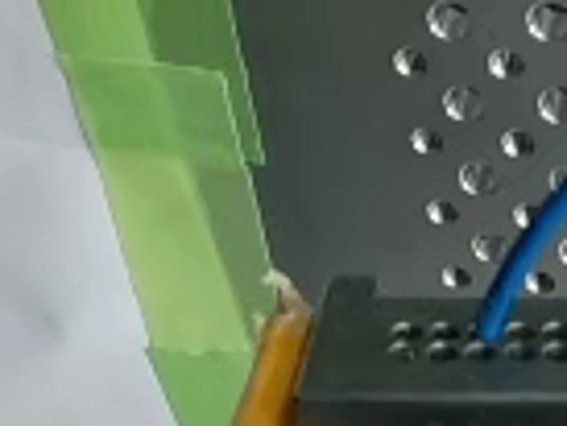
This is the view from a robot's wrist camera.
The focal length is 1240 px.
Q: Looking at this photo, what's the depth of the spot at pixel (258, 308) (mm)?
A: 322 millimetres
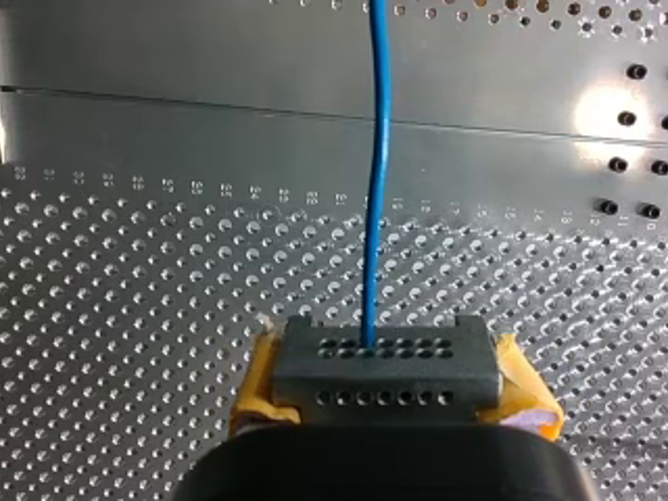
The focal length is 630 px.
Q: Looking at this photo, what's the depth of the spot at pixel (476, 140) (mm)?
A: 424 millimetres
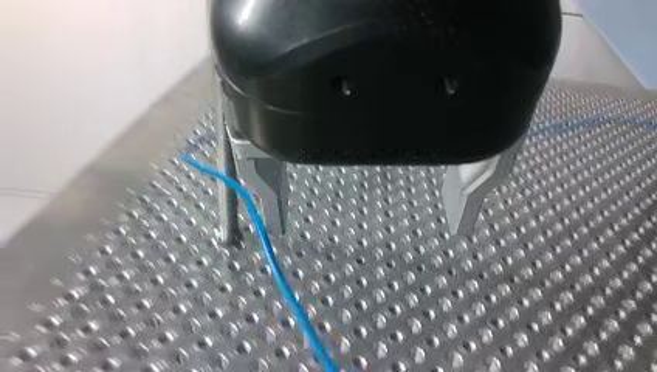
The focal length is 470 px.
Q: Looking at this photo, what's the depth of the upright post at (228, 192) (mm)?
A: 296 millimetres
